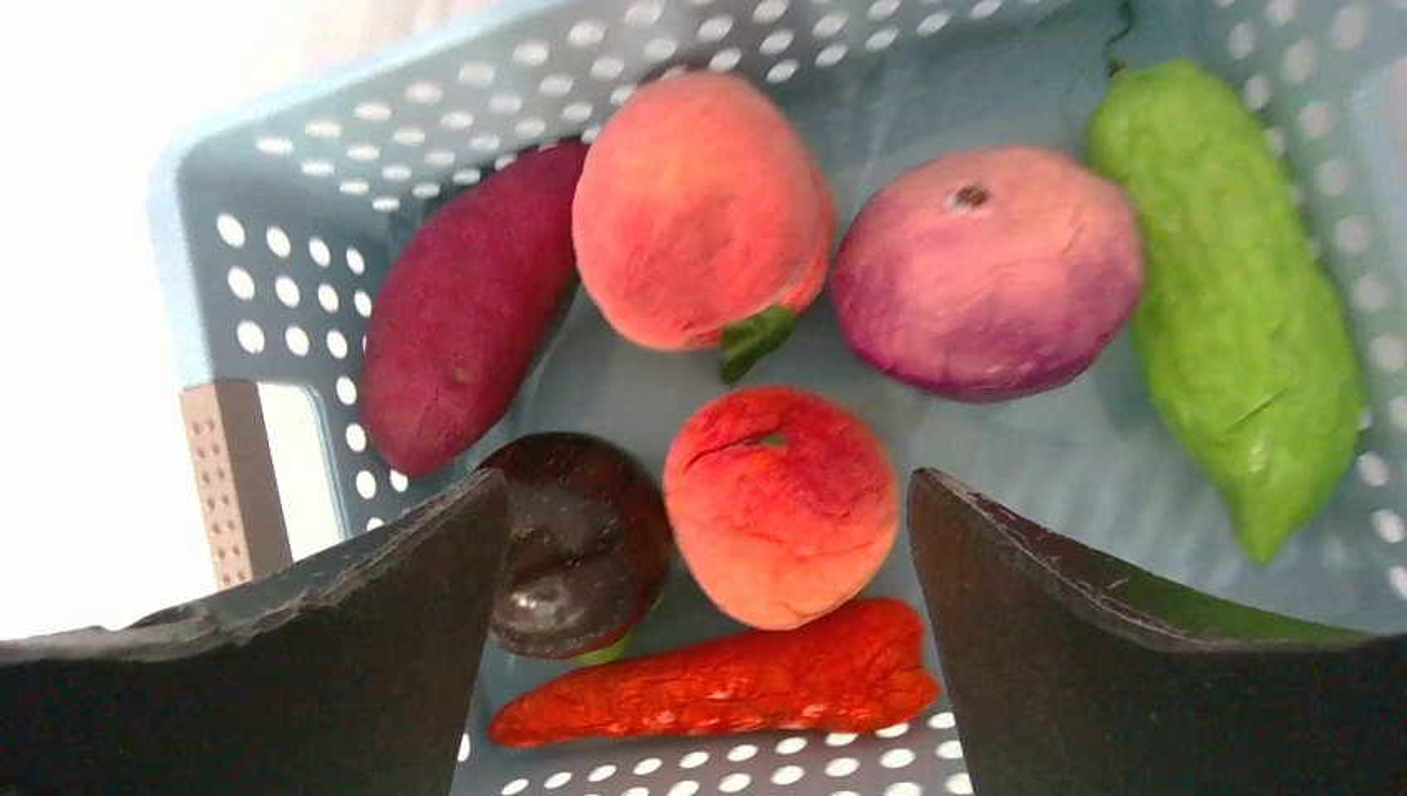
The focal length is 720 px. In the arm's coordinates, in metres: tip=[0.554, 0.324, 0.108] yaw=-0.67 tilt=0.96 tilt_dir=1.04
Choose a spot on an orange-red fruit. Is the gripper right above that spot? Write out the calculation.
Orange-red fruit: at (780, 506)
Where the gripper would land: (727, 478)
Gap right in the picture ≈ 0.013 m
Gap up in the picture ≈ -0.006 m
Picture right, in the arm's axes = (cos(yaw), sin(yaw)) = (cos(-0.67), sin(-0.67)) = (0.784, -0.621)
Picture up, in the arm's axes = (-sin(yaw), cos(yaw)) = (0.621, 0.784)
Move = gap right * picture right + gap up * picture up = 0.013 * (0.784, -0.621) + (-0.006) * (0.621, 0.784) = (0.006, -0.013) m
Goal = tip + move = (0.554, 0.324) + (0.006, -0.013) = (0.560, 0.311) m
Distance to move = sqrt(0.006^2 + (-0.013)^2) = 0.014 m
Lined up (within 0.02 m)? 0.014 < 0.02, so yes
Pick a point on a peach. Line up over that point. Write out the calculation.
Peach: at (701, 206)
Where the gripper would land: (727, 478)
Gap right in the picture ≈ -0.004 m
Gap up in the picture ≈ 0.063 m
Picture right, in the arm's axes = (cos(yaw), sin(yaw)) = (cos(-0.67), sin(-0.67)) = (0.784, -0.621)
Picture up, in the arm's axes = (-sin(yaw), cos(yaw)) = (0.621, 0.784)
Move = gap right * picture right + gap up * picture up = -0.004 * (0.784, -0.621) + 0.063 * (0.621, 0.784) = (0.036, 0.052) m
Goal = tip + move = (0.554, 0.324) + (0.036, 0.052) = (0.590, 0.376) m
Distance to move = sqrt(0.036^2 + 0.052^2) = 0.063 m
Lined up already (within 0.02 m)? 0.063 >= 0.02, so no
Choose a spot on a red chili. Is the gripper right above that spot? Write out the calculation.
Red chili: at (732, 680)
Where the gripper would land: (727, 478)
Gap right in the picture ≈ -0.004 m
Gap up in the picture ≈ -0.058 m
Picture right, in the arm's axes = (cos(yaw), sin(yaw)) = (cos(-0.67), sin(-0.67)) = (0.784, -0.621)
Picture up, in the arm's axes = (-sin(yaw), cos(yaw)) = (0.621, 0.784)
Move = gap right * picture right + gap up * picture up = -0.004 * (0.784, -0.621) + (-0.058) * (0.621, 0.784) = (-0.039, -0.043) m
Goal = tip + move = (0.554, 0.324) + (-0.039, -0.043) = (0.515, 0.281) m
Distance to move = sqrt((-0.039)^2 + (-0.043)^2) = 0.058 m
Lined up (within 0.02 m)? 0.058 >= 0.02, so no
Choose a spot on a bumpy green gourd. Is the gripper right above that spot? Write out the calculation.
Bumpy green gourd: at (1235, 299)
Where the gripper would land: (727, 478)
Gap right in the picture ≈ 0.122 m
Gap up in the picture ≈ 0.043 m
Picture right, in the arm's axes = (cos(yaw), sin(yaw)) = (cos(-0.67), sin(-0.67)) = (0.784, -0.621)
Picture up, in the arm's axes = (-sin(yaw), cos(yaw)) = (0.621, 0.784)
Move = gap right * picture right + gap up * picture up = 0.122 * (0.784, -0.621) + 0.043 * (0.621, 0.784) = (0.122, -0.042) m
Goal = tip + move = (0.554, 0.324) + (0.122, -0.042) = (0.676, 0.282) m
Distance to move = sqrt(0.122^2 + (-0.042)^2) = 0.129 m
Lined up (within 0.02 m)? 0.129 >= 0.02, so no
